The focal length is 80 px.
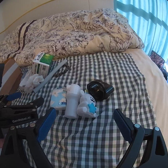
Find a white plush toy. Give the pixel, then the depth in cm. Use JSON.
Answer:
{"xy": [87, 104], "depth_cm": 18.6}

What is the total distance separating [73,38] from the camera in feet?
1.278

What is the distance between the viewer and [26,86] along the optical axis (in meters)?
0.265

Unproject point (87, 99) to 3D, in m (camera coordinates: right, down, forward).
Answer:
(0.010, 0.039, 0.197)

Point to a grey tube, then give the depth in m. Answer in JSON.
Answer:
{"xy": [51, 76], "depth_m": 0.327}

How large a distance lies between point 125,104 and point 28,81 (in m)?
0.355

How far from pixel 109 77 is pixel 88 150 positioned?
243mm

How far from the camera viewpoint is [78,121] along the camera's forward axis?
7.68 inches

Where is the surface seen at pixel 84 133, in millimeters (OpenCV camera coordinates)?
(0, 122, 169)

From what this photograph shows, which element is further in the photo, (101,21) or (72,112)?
(101,21)

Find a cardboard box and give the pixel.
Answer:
(11,76)

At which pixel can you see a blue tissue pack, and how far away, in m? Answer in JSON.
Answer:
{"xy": [58, 99], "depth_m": 0.230}

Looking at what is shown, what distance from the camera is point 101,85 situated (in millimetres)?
212

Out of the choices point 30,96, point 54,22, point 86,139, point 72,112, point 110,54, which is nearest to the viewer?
point 86,139

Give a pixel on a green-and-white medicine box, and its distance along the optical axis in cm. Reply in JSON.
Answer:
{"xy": [42, 64], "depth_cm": 28.2}

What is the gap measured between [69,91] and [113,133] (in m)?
0.169

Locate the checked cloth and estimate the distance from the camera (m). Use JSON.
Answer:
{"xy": [98, 129], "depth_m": 0.172}

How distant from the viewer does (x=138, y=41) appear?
353 mm

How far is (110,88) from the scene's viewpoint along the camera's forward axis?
21.9 centimetres

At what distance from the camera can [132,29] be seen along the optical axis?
39.6cm

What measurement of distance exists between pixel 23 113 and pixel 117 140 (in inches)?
8.30

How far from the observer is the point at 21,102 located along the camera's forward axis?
0.861ft
